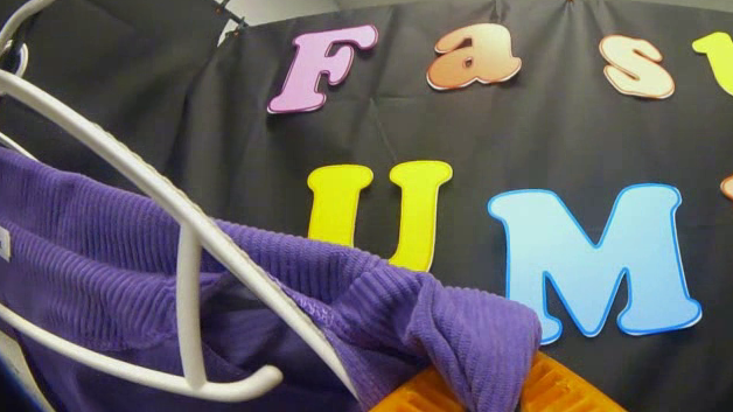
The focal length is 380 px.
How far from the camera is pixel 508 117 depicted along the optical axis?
712mm

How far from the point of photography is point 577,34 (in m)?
0.720

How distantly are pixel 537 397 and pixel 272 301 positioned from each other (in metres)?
0.089

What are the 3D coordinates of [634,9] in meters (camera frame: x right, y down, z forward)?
(0.690, -0.618, 0.692)

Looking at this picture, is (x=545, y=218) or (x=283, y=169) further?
(x=283, y=169)

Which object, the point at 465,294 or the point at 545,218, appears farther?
the point at 545,218

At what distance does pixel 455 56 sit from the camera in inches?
32.90

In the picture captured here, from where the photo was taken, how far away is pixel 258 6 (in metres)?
1.582

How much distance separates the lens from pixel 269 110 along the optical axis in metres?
0.963

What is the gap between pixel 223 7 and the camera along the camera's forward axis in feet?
3.817

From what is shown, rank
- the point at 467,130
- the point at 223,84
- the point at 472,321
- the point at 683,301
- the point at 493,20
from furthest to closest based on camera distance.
the point at 223,84 → the point at 493,20 → the point at 467,130 → the point at 683,301 → the point at 472,321

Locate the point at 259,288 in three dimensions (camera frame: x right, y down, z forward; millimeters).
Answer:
(-37, 31, 121)

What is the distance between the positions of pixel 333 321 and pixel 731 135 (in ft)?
2.734

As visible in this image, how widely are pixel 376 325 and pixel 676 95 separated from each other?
84.4 cm

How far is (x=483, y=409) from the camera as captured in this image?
89 mm

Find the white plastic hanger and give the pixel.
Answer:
[190, 225]

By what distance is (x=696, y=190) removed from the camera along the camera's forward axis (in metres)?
0.476

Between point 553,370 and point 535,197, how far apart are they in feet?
1.846
